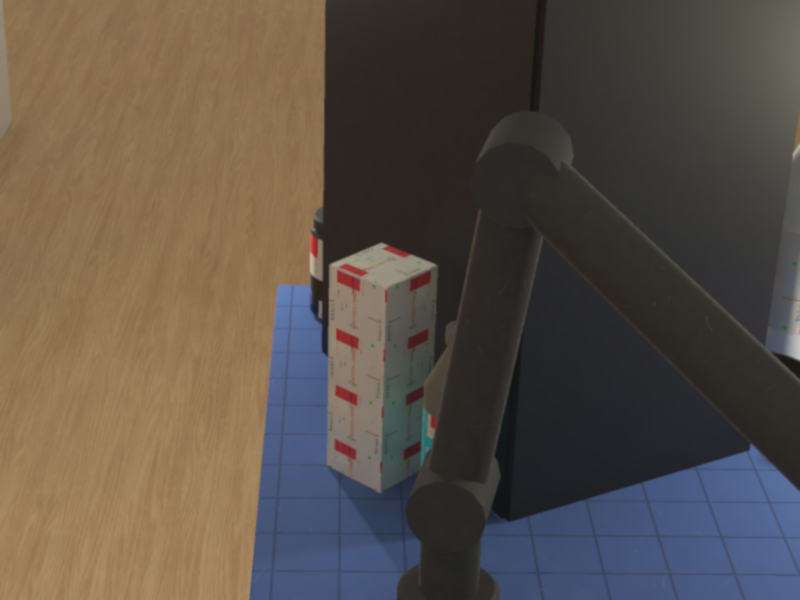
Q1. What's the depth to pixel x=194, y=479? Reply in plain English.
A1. Looking through the camera, pixel x=194, y=479 is about 8.6 ft away.

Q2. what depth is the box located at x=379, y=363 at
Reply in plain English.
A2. The camera is separated from the box located at x=379, y=363 by 4.5 ft.

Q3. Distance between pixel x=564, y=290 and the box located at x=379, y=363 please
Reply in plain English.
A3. Taking depth into account, pixel x=564, y=290 and the box located at x=379, y=363 are 0.6 ft apart.

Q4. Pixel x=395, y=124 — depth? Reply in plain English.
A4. The distance between the camera and pixel x=395, y=124 comes out to 4.7 ft.

